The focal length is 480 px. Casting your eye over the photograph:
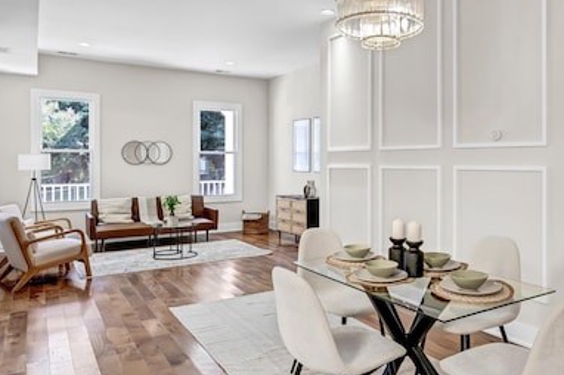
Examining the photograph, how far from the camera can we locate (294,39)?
6.29 m

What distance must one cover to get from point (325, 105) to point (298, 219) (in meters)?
2.58

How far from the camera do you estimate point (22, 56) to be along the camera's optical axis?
654 cm

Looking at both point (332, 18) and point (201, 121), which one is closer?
point (332, 18)

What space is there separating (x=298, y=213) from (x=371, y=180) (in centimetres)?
299

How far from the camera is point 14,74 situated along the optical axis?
783 centimetres

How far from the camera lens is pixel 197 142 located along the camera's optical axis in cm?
896

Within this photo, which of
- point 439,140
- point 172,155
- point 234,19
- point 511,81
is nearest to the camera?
point 511,81

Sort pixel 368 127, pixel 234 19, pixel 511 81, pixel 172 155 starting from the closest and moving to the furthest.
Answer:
pixel 511 81
pixel 368 127
pixel 234 19
pixel 172 155

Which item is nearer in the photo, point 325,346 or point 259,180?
point 325,346

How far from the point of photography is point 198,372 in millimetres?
3150

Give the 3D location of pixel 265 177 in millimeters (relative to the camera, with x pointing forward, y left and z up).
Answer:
(9608, 286, 200)

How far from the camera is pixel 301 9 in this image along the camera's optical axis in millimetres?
5022

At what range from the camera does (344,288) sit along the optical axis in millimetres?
3092

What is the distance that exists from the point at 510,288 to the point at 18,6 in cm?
448

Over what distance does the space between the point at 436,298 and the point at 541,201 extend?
1.55 meters

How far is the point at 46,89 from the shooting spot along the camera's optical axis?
7.98 m

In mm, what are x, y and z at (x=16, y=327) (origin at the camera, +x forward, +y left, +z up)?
(4207, 2021, -1074)

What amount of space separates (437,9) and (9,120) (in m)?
6.68

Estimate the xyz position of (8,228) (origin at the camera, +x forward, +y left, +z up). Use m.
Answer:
(5.20, 2.61, -0.38)

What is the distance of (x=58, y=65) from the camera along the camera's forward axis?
26.3 ft

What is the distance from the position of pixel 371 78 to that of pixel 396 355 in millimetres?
3063

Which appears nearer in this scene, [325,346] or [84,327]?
[325,346]
